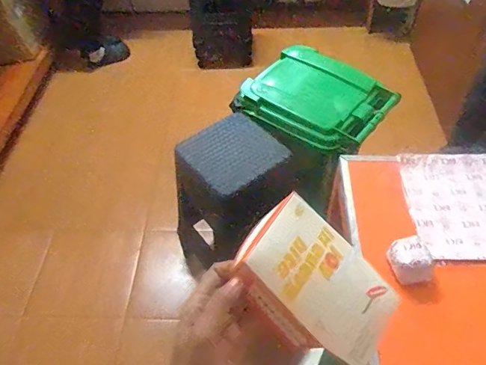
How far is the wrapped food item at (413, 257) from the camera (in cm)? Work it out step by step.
Endpoints: (400, 238), (421, 283)
Physical span ~ 9.0 cm
Span in pixels = sqrt((421 - 400)**2 + (283 - 238)**2) = 50 px
Focal length ~ 430 px
Depth = focal length * physical span / span in pixels = 430 * 9.0 / 50 = 77.4 cm
